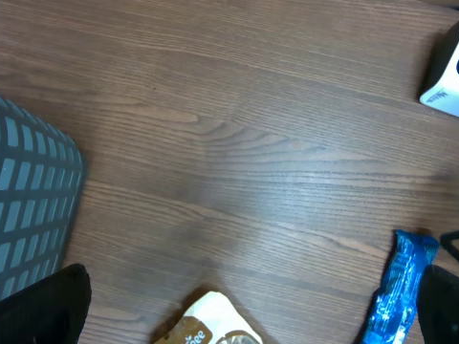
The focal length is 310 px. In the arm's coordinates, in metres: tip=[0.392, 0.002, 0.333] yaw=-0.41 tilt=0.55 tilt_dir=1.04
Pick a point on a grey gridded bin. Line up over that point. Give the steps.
Grey gridded bin: pixel (12, 161)
Spot straight below the gripper: (230, 218)
Offset right in the image ~ -0.175 m
Offset up in the image ~ 0.054 m
Image right, in the arm's axes = (cos(yaw), sin(yaw)) = (cos(-0.41), sin(-0.41)) = (0.917, -0.399)
Image up, in the arm's axes = (-sin(yaw), cos(yaw)) = (0.399, 0.917)
Move = offset right * image right + offset up * image up = -0.175 * (0.917, -0.399) + 0.054 * (0.399, 0.917) = (-0.139, 0.119) m
Goal = tip + move = (0.392, 0.002) + (-0.139, 0.119) = (0.253, 0.121) m
Distance to move = sqrt((-0.139)**2 + 0.119**2) = 0.183 m
Lined up before the move (within 0.02 m)? 0.183 >= 0.02, so no
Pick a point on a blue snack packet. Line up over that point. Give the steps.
Blue snack packet: pixel (393, 314)
Spot straight below the gripper: (230, 218)
Offset right in the image ~ 0.227 m
Offset up in the image ~ -0.133 m
Image right, in the arm's axes = (cos(yaw), sin(yaw)) = (cos(-0.41), sin(-0.41)) = (0.917, -0.399)
Image up, in the arm's axes = (-sin(yaw), cos(yaw)) = (0.399, 0.917)
Move = offset right * image right + offset up * image up = 0.227 * (0.917, -0.399) + (-0.133) * (0.399, 0.917) = (0.155, -0.213) m
Goal = tip + move = (0.392, 0.002) + (0.155, -0.213) = (0.547, -0.211) m
Distance to move = sqrt(0.155**2 + (-0.213)**2) = 0.263 m
Lined up before the move (within 0.02 m)? 0.263 >= 0.02, so no
